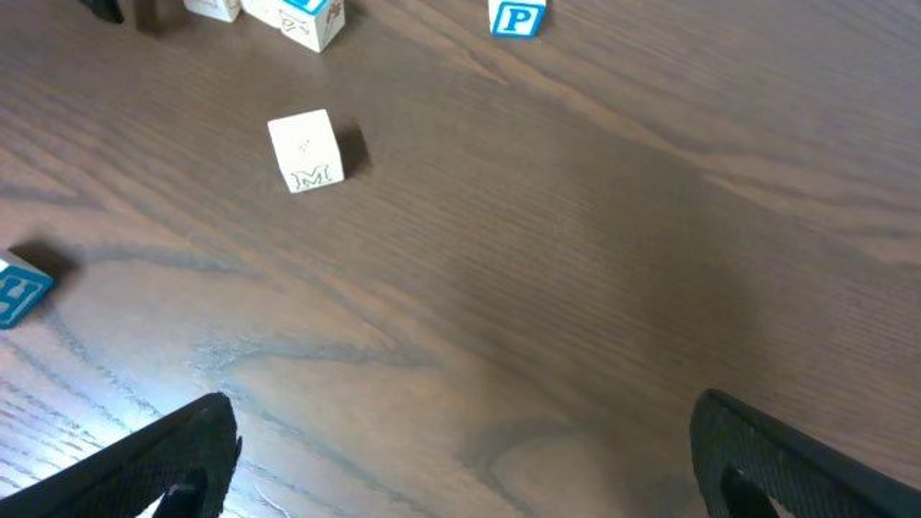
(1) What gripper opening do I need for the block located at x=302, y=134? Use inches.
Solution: 1.2
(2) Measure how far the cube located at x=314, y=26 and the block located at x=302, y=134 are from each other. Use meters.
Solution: 0.076
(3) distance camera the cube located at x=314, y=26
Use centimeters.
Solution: 26.8
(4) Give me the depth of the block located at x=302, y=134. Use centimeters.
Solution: 23.9
